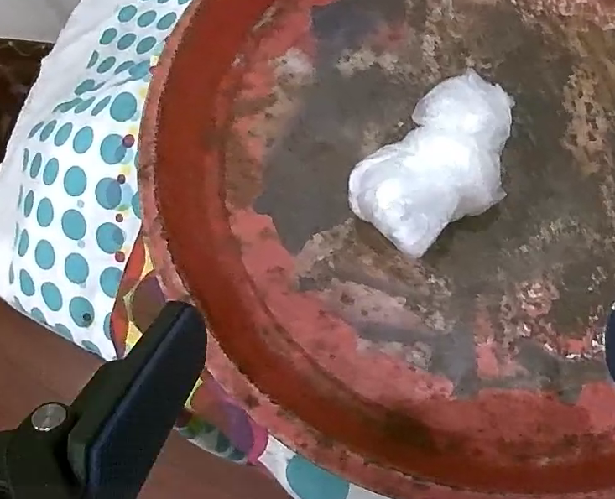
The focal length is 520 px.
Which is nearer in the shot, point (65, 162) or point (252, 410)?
point (252, 410)

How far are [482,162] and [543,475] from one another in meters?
0.112

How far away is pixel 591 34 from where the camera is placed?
0.212 meters

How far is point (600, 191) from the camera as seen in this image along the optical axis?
18.8 cm

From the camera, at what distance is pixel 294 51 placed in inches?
9.75

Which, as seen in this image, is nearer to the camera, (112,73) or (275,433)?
(275,433)

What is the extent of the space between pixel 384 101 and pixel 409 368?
0.118 meters

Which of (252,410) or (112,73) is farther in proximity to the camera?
(112,73)

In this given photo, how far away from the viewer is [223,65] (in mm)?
249

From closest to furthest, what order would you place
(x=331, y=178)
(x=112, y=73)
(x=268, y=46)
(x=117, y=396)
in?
1. (x=117, y=396)
2. (x=331, y=178)
3. (x=268, y=46)
4. (x=112, y=73)

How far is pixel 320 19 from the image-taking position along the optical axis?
0.252 m

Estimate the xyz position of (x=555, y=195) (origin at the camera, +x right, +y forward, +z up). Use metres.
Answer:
(0.100, 0.193, 0.020)

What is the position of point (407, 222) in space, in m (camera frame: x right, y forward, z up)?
(0.032, 0.163, 0.008)

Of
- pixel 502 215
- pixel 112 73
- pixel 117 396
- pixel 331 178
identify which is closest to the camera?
pixel 117 396

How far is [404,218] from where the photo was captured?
16.4 cm

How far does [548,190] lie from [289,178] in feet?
0.361

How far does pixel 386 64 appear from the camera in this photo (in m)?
0.233

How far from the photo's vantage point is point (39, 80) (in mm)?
512

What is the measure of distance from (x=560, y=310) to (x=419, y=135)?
0.280 ft

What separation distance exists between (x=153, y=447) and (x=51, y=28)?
3.917ft

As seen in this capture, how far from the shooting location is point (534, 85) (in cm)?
21.1

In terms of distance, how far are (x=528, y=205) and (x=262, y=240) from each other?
11.1 cm

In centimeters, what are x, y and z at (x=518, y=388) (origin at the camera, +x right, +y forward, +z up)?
(7.4, 17.4, -5.3)
